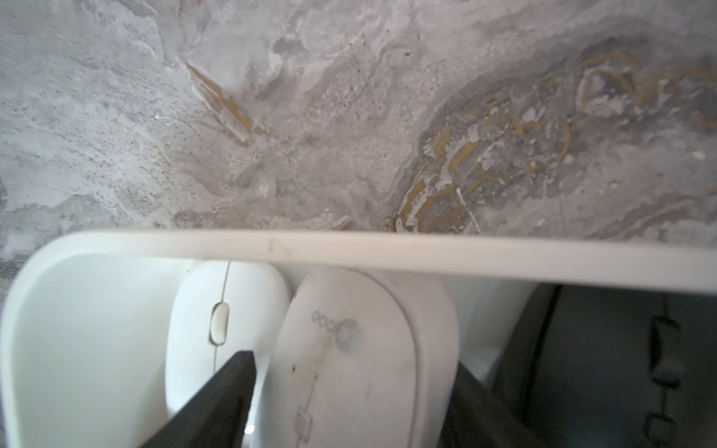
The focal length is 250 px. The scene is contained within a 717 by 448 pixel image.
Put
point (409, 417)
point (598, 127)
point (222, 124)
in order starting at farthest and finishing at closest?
point (222, 124) → point (598, 127) → point (409, 417)

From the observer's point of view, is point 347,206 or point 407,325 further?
point 347,206

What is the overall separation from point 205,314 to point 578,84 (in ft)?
0.554

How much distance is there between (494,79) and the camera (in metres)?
0.099

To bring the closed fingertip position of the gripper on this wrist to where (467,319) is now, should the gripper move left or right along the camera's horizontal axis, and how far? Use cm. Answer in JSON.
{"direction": "right", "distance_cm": 5.4}

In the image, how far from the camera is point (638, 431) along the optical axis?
0.247ft

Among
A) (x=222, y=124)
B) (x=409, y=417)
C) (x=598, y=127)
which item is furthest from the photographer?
(x=222, y=124)

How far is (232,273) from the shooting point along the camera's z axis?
0.107m

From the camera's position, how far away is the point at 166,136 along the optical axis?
0.459ft

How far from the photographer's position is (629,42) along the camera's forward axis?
0.088 meters

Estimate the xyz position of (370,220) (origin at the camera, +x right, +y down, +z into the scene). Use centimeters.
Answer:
(1.2, 0.0, 11.6)

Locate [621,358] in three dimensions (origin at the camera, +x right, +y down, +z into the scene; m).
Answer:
(0.085, 0.039, 0.076)

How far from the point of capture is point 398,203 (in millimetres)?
113

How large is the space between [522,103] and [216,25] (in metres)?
0.145

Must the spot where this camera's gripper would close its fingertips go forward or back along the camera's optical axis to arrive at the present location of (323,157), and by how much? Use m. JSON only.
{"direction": "forward", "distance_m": 0.024}

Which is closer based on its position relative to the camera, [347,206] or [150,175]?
[347,206]

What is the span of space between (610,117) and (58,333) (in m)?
0.200

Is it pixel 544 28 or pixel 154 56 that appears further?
pixel 154 56

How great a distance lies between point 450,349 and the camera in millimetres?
72

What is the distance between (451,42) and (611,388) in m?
0.124

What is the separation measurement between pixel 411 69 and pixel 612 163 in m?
0.083

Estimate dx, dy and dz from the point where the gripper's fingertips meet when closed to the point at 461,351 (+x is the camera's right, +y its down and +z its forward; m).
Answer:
(0.052, 0.004, 0.017)

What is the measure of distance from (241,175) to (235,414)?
0.317 ft

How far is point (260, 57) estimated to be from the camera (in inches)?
4.79

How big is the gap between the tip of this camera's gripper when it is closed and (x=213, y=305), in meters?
0.060

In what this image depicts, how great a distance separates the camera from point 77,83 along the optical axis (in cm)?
15.2

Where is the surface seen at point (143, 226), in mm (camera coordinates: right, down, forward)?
(-121, 3, 151)
